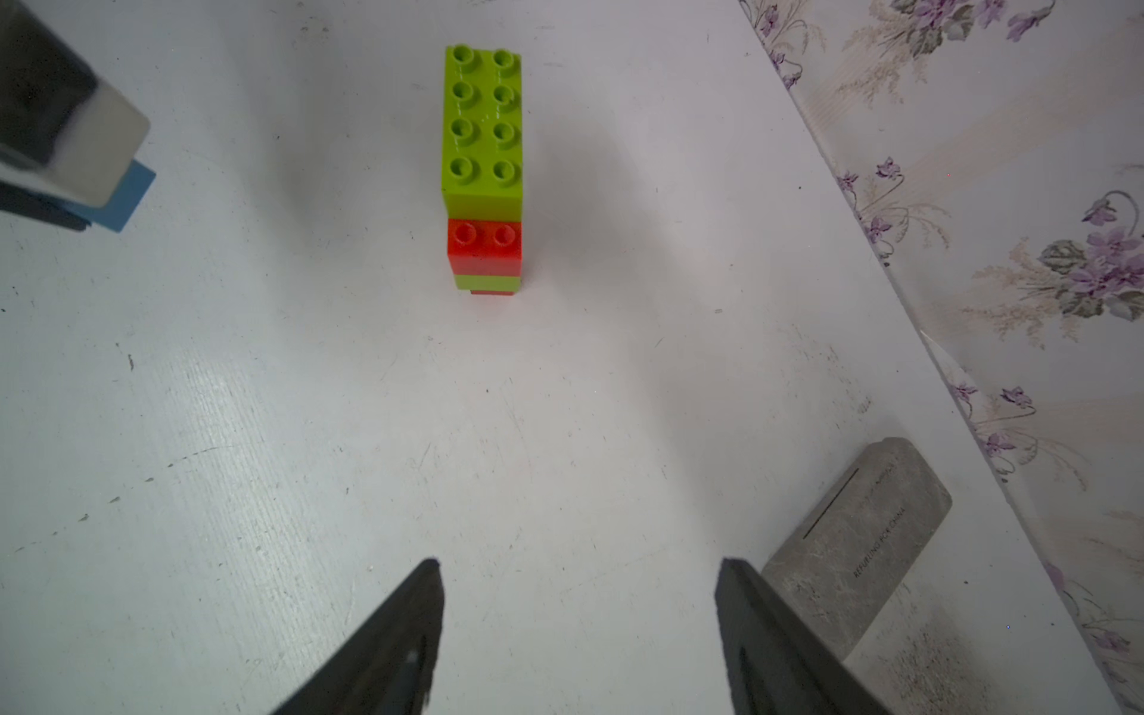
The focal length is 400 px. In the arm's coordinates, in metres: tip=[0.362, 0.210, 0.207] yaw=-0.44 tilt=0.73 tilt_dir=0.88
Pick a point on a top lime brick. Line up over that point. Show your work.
Top lime brick: at (482, 155)
Where the gripper would land: (514, 501)
Error right in the image ≈ -0.033 m
Error up in the image ≈ 0.152 m
Image right, in the arm's axes = (cos(yaw), sin(yaw)) = (cos(-0.44), sin(-0.44)) = (0.905, -0.426)
Image up, in the arm's axes = (-sin(yaw), cos(yaw)) = (0.426, 0.905)
Move = error right × image right + error up × image up = -0.033 × (0.905, -0.426) + 0.152 × (0.426, 0.905) = (0.035, 0.152) m
Goal = tip + move = (0.362, 0.210) + (0.035, 0.152) = (0.397, 0.362) m
Length of the move = √(0.035² + 0.152²) = 0.156 m
Lined up before the move (within 0.02 m)? 0.156 ≥ 0.02, so no
